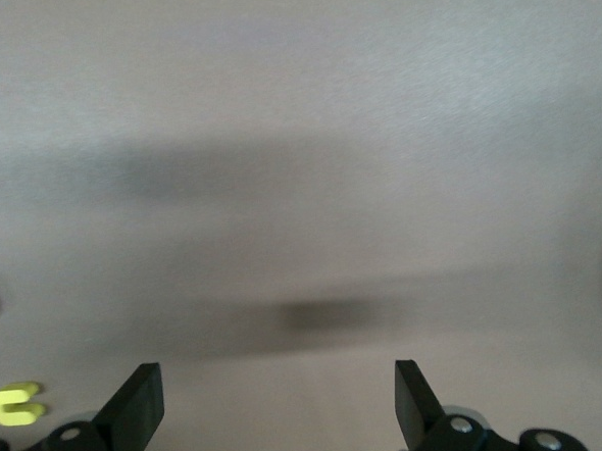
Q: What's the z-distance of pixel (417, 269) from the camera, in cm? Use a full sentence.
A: The distance from the camera to pixel (417, 269) is 20.8cm.
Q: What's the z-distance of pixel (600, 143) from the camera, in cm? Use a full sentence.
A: The distance from the camera to pixel (600, 143) is 19.0cm.
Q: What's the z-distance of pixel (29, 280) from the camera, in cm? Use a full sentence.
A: The distance from the camera to pixel (29, 280) is 21.8cm.
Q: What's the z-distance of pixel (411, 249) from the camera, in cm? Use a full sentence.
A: The distance from the camera to pixel (411, 249) is 20.6cm.
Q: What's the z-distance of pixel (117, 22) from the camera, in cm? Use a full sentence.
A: The distance from the camera to pixel (117, 22) is 18.6cm.
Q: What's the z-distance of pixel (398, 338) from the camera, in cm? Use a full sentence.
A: The distance from the camera to pixel (398, 338) is 21.7cm.
